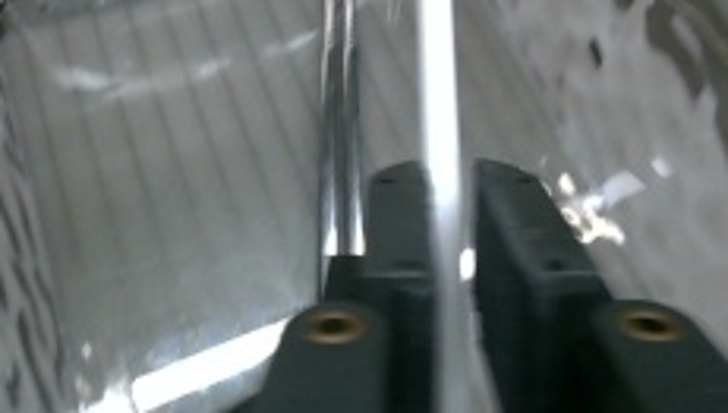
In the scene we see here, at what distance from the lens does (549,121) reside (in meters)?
0.206

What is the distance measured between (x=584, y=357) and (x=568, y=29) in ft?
0.443

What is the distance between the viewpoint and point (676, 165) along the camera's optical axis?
162 mm

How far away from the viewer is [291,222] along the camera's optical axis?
0.621ft

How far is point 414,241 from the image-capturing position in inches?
3.26

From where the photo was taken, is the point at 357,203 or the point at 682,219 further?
the point at 357,203

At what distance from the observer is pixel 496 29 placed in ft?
0.714

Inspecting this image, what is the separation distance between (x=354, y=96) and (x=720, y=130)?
102 mm

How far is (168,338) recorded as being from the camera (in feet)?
0.575

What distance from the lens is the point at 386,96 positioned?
0.206 meters

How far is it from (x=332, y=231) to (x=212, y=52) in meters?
0.069

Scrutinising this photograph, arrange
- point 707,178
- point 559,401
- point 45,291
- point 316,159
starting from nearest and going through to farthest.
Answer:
1. point 559,401
2. point 707,178
3. point 45,291
4. point 316,159

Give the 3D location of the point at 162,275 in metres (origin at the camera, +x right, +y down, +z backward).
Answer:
(-0.052, 0.018, -0.181)

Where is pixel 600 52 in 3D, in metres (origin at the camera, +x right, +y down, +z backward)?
(0.062, -0.040, -0.174)

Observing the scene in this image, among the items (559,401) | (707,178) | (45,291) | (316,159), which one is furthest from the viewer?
(316,159)

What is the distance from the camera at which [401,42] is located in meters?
0.214

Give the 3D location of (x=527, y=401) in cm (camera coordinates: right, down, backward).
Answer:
(1.8, 2.1, -7.6)

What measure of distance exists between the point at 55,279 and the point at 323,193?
7.2cm

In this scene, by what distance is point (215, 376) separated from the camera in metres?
0.173

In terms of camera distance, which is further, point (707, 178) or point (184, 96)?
point (184, 96)

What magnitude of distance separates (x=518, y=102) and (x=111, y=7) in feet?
0.424

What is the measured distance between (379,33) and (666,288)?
4.47 inches

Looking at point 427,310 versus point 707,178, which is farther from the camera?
point 707,178
